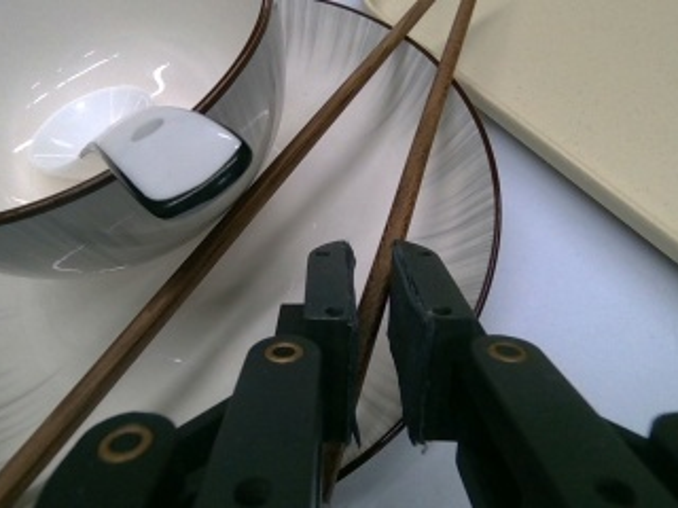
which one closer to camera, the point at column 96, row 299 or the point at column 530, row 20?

point at column 96, row 299

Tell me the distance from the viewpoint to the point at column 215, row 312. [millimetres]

144

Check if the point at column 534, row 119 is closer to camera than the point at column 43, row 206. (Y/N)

N.

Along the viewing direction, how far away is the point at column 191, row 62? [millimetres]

156

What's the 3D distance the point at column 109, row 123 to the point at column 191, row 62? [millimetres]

35

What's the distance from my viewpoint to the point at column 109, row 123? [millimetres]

151

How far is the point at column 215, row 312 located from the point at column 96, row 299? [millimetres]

41

